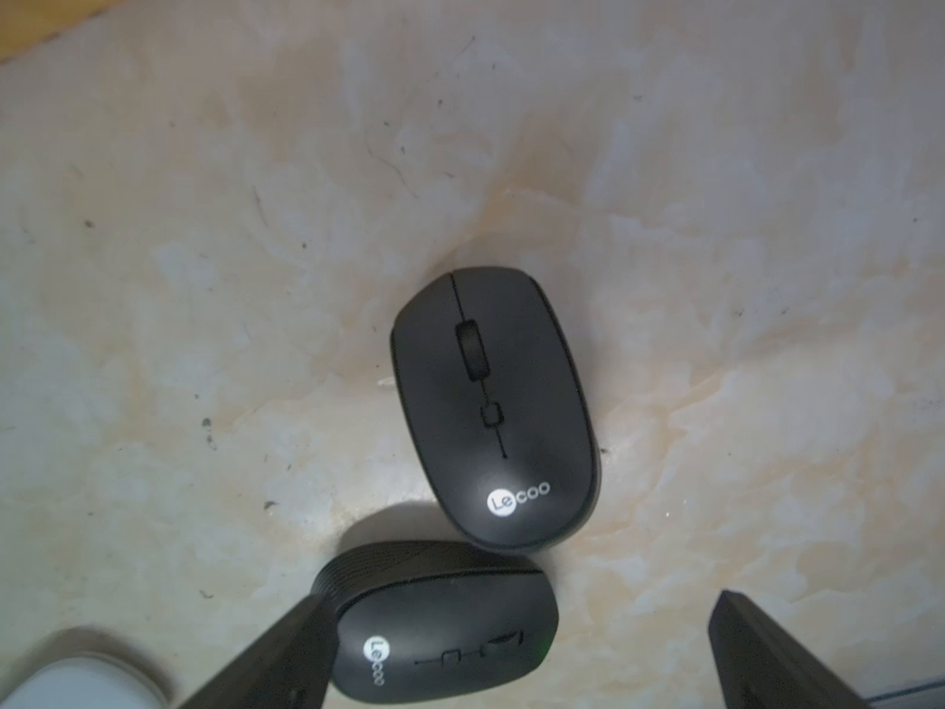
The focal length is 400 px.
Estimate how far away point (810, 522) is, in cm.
16.6
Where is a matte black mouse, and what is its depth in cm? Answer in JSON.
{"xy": [493, 400], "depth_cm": 11.8}
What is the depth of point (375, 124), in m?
0.12
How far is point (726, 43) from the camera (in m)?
0.12
